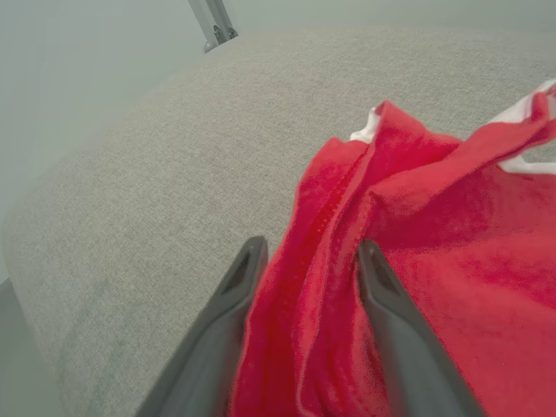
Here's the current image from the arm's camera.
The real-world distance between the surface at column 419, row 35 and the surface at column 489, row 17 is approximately 326mm.
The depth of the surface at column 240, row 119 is 334mm.
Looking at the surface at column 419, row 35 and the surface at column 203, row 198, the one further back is the surface at column 419, row 35.
